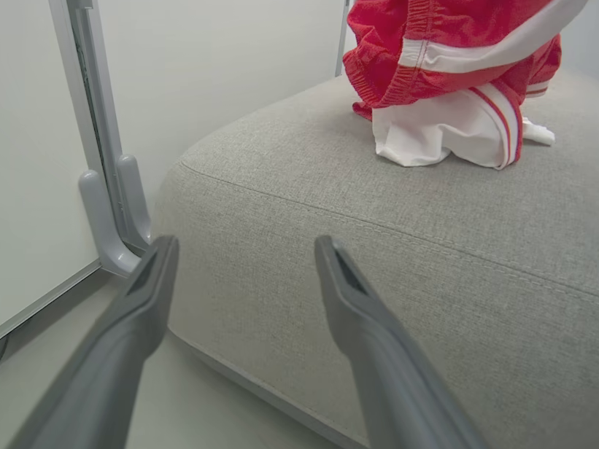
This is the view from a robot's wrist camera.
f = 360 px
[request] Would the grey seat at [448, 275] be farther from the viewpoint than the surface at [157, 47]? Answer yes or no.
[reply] no
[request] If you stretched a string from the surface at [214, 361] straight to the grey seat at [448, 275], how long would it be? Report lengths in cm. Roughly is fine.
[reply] approx. 31 cm
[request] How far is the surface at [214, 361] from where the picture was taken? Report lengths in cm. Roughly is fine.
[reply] approx. 44 cm
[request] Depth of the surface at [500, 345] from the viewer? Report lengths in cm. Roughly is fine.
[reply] approx. 25 cm
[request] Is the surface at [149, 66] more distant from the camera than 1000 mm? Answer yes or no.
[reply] no
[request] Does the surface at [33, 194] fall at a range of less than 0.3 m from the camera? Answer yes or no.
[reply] no
